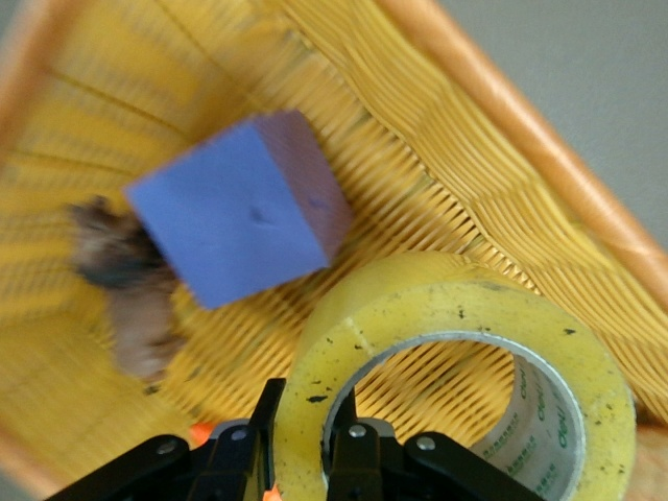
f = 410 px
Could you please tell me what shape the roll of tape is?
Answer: A round ring
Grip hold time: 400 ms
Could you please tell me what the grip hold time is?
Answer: 400 ms
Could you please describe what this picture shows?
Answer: A black gripper reaches into a yellow woven basket at a roll of yellowish tape, with a blue-purple block and a blurry brown fuzzy item lying nearby.
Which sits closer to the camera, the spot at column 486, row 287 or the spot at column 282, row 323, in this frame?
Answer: spot at column 486, row 287
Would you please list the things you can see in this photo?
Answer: A roll of tape, a blue-purple block, a blurry brown fuzzy item, a yellow woven basket and a black gripper are in view.
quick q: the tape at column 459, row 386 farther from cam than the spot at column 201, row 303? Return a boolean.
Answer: true
